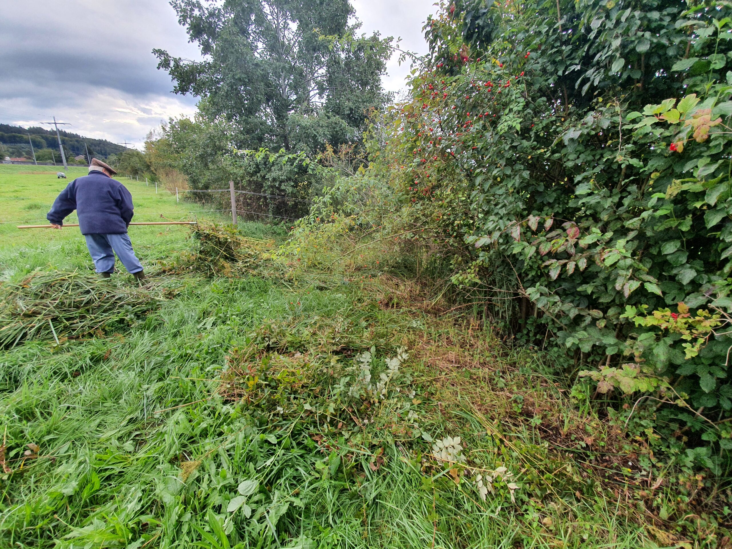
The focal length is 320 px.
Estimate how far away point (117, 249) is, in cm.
399.7
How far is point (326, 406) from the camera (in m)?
2.494
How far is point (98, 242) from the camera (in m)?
3.971
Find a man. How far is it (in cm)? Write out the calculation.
Position in the image: (100, 218)
Edges: (81, 177), (138, 280)
Size in pixels = sqrt((138 - 81)^2 + (280 - 177)^2) = 118 px
Real size ≈ 145.4 cm
Depth = focal length * real size / size in pixels = 320 * 145.4 / 118 = 394.3 cm
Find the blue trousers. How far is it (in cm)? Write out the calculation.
Position in the image: (111, 248)
Edges: (84, 236), (141, 265)
Size in pixels = sqrt((141 - 84)^2 + (265 - 236)^2) = 64 px
Real size ≈ 79.8 cm
Depth = focal length * real size / size in pixels = 320 * 79.8 / 64 = 399.0 cm
